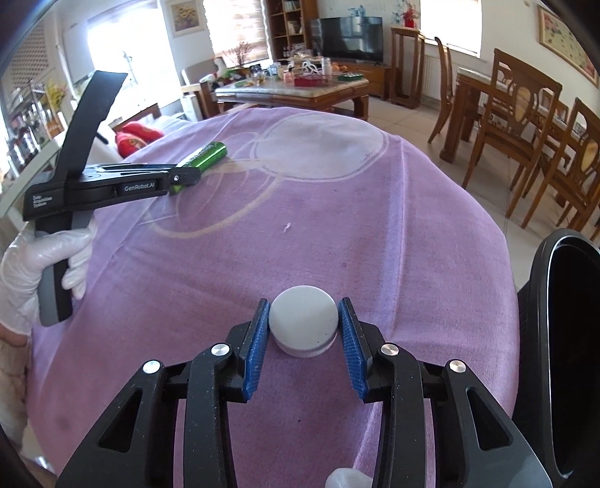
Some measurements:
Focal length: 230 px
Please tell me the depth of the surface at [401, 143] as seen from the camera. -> 22.1 cm
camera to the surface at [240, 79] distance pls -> 238.0 cm
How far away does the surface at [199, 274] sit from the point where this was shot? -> 14.5 cm
